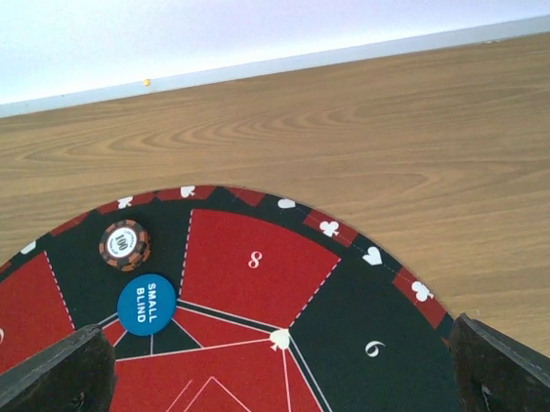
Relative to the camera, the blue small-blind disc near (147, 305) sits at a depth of 30.2 cm.
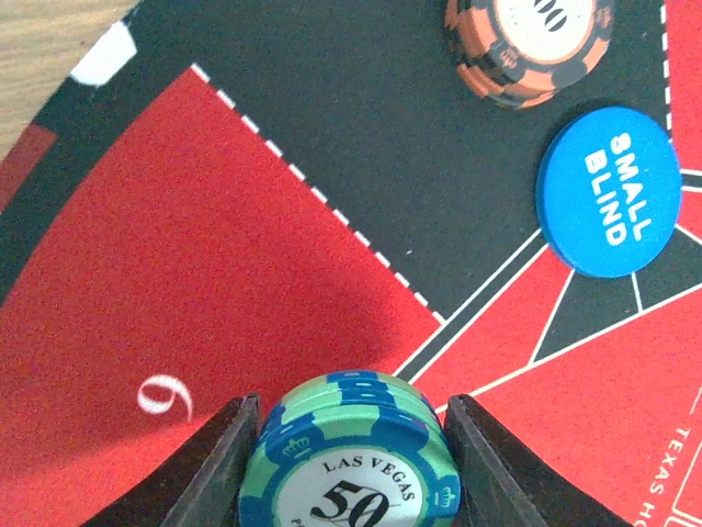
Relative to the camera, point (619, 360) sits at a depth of 13.3 cm.
